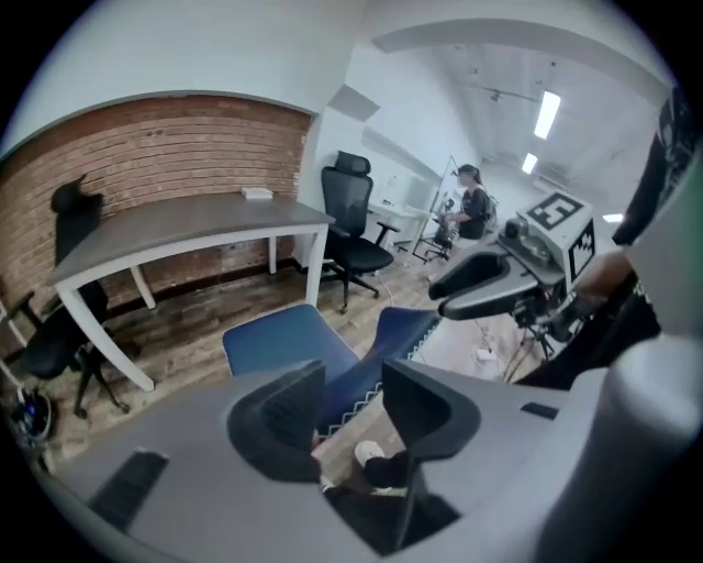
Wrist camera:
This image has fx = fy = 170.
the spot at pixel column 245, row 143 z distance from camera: 82cm
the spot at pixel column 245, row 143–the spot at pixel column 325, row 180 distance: 64cm
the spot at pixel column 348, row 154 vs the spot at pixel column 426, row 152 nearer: The spot at pixel column 348, row 154
